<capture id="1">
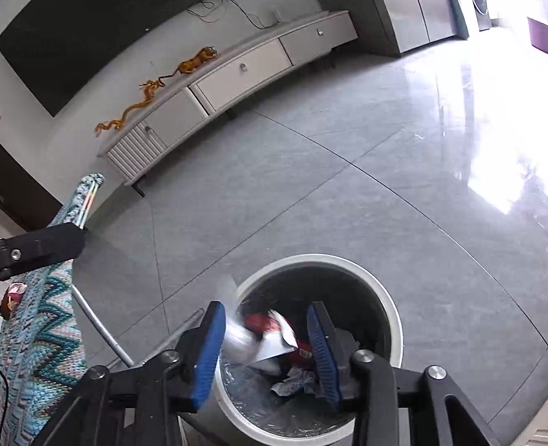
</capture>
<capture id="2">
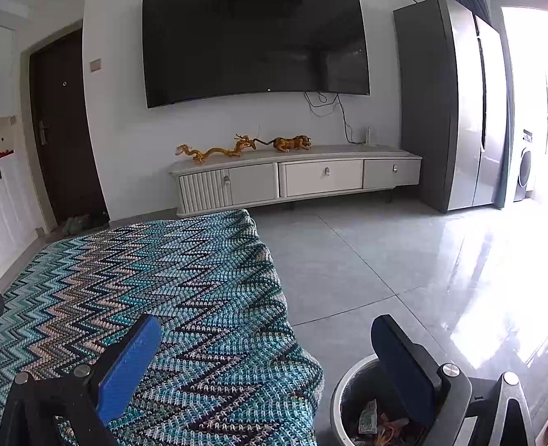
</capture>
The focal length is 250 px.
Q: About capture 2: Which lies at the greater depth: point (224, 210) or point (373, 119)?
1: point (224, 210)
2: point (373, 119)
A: 2
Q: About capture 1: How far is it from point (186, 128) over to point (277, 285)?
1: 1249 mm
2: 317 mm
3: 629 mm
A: 1
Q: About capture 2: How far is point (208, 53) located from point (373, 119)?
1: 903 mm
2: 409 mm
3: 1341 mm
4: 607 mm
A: 3
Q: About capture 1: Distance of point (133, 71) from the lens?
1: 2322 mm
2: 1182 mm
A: 2
